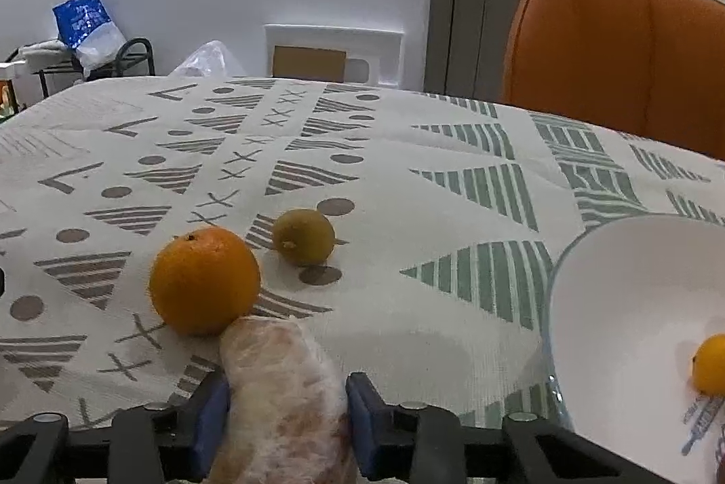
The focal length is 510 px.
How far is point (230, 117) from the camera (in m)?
0.376
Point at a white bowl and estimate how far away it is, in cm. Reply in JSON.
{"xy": [638, 290], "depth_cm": 17.9}
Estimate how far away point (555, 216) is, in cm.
25.2
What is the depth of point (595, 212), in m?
0.254
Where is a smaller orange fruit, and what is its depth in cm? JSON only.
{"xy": [205, 275], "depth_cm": 18.1}
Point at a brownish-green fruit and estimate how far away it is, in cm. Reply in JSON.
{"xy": [302, 235], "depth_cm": 21.9}
